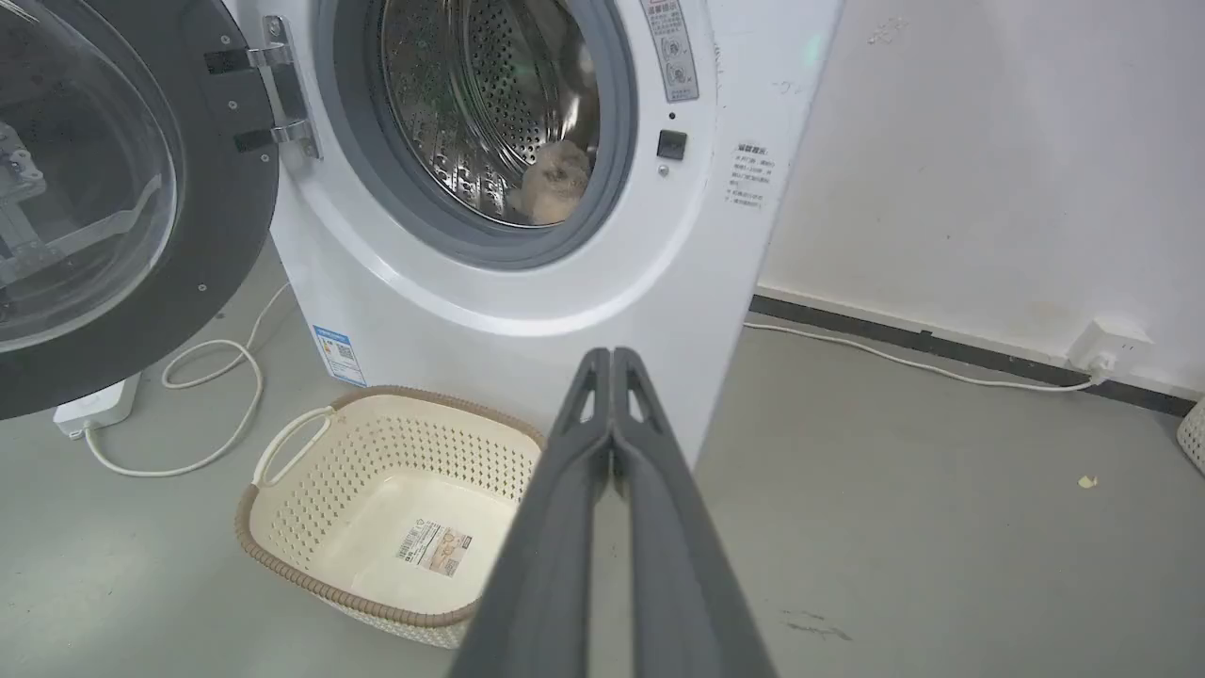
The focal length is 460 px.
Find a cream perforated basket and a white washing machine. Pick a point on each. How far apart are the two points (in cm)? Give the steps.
Cream perforated basket: at (374, 524), depth ≈ 60.1 cm
White washing machine: at (516, 156), depth ≈ 83.8 cm
Offset in the image plane ≈ 59.4 cm
Depth offset = 83.8 - 60.1 = 23.7 cm
Straight-line distance = sqrt(offset in the image plane^2 + depth offset^2) = sqrt(59.4^2 + 23.7^2) = 64.0 cm
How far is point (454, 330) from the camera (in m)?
0.585
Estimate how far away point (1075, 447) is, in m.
0.769
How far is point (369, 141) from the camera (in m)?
0.506
